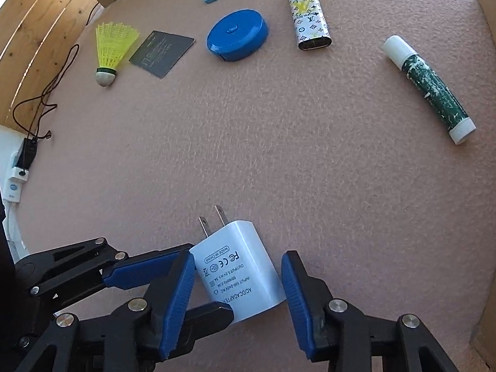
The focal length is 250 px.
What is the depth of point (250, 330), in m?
0.13
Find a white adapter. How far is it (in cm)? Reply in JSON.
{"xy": [236, 270], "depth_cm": 11.8}
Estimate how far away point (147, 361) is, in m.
0.06
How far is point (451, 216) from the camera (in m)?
0.09
